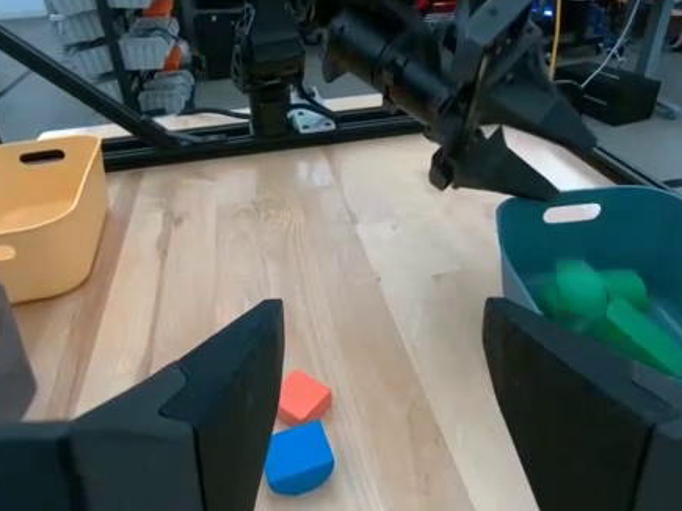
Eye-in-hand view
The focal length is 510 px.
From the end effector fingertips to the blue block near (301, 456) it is 21 centimeters.
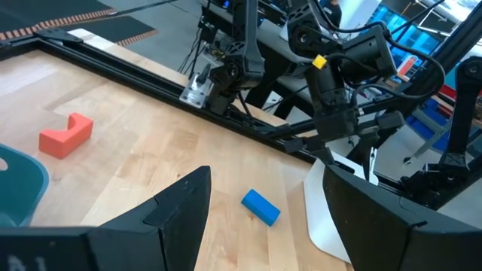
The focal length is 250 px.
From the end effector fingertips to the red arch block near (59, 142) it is 30 centimeters.
